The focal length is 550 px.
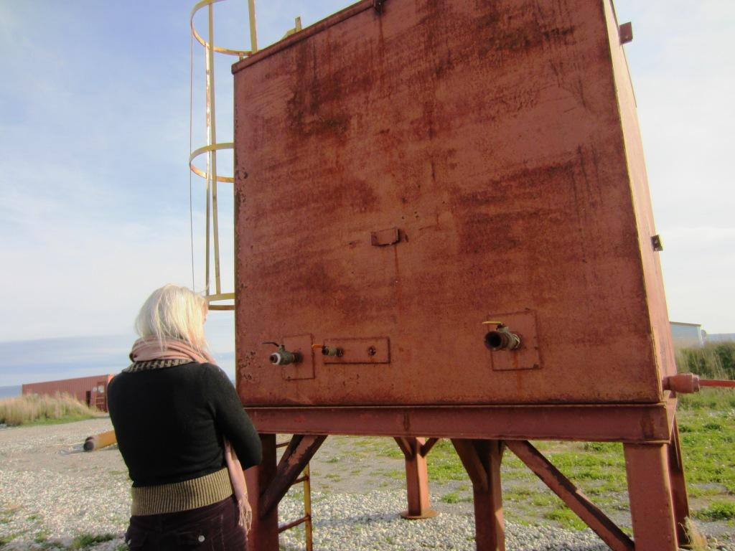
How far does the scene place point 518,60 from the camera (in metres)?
3.02

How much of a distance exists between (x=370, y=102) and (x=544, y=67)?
43.6 inches

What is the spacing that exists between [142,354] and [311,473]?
8.40 meters

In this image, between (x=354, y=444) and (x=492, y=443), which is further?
(x=354, y=444)

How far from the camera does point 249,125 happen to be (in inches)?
162

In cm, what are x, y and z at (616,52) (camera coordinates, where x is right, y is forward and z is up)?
(146, 320, 131)

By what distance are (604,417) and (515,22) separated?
7.12 feet

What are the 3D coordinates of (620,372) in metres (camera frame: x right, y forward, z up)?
(1.19, 2.57, -0.46)

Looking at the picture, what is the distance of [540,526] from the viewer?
5.76m

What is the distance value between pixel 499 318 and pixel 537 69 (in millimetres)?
1365

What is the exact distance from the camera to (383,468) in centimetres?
974

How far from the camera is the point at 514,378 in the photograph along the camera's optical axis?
2830 mm

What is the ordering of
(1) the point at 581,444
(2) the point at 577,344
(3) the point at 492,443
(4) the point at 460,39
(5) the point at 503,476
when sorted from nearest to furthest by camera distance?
(2) the point at 577,344, (4) the point at 460,39, (3) the point at 492,443, (5) the point at 503,476, (1) the point at 581,444

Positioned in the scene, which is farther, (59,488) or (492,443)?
(59,488)

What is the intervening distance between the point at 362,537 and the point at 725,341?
16229 mm

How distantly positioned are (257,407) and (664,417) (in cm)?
249

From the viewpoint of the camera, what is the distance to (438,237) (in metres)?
3.14

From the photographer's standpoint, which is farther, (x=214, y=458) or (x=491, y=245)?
(x=491, y=245)

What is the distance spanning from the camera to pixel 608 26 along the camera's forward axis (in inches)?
111

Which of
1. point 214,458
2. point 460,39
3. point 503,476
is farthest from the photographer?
point 503,476

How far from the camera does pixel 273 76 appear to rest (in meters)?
4.07

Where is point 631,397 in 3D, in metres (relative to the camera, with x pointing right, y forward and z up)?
(1.23, 2.54, -0.57)

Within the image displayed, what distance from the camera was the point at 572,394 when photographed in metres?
2.68
